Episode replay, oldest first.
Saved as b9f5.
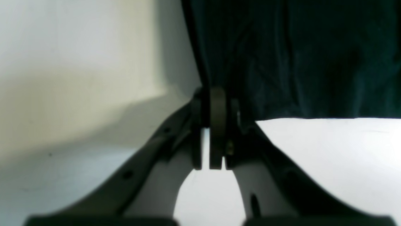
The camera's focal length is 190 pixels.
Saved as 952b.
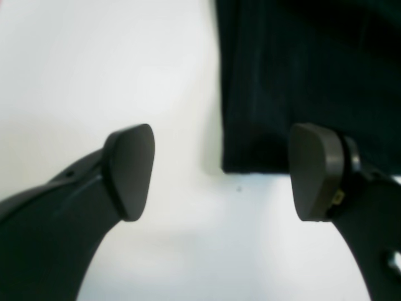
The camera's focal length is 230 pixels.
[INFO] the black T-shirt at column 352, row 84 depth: 0.12 meters
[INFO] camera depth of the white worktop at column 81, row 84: 0.19 meters
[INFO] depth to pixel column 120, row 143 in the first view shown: 0.11 meters
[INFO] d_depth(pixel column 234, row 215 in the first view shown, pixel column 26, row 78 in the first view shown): 0.02 meters
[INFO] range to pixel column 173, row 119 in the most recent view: 0.16 meters
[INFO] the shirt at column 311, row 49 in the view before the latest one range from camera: 0.13 meters
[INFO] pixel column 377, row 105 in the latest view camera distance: 0.12 meters
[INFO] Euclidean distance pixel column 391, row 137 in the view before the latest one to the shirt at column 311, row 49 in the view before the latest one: 0.11 meters
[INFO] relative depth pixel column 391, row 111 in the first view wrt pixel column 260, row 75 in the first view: 0.03 meters
